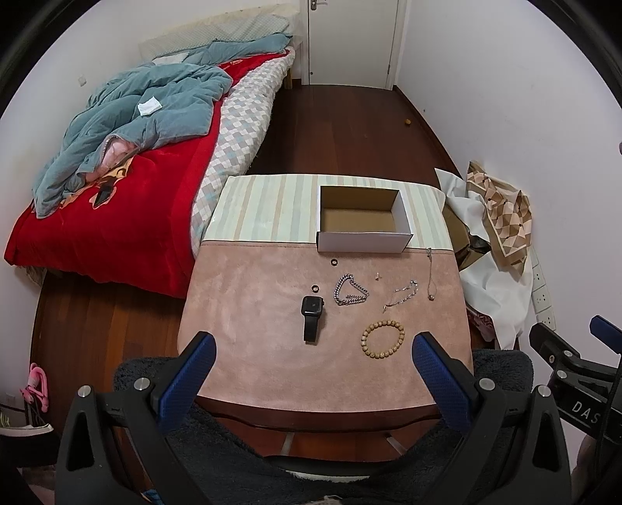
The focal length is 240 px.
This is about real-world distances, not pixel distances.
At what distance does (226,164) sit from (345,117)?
4.453 ft

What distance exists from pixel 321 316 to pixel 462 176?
128.4 centimetres

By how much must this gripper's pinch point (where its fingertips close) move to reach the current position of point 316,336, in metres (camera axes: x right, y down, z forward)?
(0.006, 0.093, 0.272)

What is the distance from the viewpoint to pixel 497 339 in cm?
64.3

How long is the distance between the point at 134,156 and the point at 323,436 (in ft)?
3.85

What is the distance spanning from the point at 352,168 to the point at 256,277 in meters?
1.03

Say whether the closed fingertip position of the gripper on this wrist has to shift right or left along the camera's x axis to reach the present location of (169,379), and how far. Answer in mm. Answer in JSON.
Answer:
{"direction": "left", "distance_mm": 52}

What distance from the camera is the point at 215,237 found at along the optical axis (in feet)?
1.64

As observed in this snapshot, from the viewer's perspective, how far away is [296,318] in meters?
0.42

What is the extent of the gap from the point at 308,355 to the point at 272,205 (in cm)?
34.3

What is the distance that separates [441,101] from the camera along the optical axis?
3.858ft

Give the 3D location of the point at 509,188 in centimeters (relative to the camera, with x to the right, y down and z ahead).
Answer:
(85.6, -32.5, 73.6)

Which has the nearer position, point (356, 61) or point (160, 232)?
point (160, 232)

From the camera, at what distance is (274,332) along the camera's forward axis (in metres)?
0.41

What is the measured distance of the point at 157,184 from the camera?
1.661 ft

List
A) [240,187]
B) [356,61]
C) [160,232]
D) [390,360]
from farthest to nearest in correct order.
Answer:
[356,61] → [240,187] → [160,232] → [390,360]

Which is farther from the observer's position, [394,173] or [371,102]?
[371,102]

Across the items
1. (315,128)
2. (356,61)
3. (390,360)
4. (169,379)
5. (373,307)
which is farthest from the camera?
(356,61)

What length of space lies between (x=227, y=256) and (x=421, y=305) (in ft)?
1.33

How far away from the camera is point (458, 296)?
1.424ft

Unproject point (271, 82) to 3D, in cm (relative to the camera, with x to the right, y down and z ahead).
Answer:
(-21.9, -95.0, 97.1)

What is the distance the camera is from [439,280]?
1.483 feet

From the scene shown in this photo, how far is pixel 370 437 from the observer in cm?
65.4

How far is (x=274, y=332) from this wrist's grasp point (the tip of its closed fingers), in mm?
296

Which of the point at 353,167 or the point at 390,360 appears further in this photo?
the point at 353,167

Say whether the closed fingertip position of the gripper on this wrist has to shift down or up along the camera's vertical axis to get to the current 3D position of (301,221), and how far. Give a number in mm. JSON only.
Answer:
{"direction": "up", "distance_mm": 128}

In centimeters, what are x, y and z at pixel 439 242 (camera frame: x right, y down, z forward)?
(29.4, -4.8, 49.6)
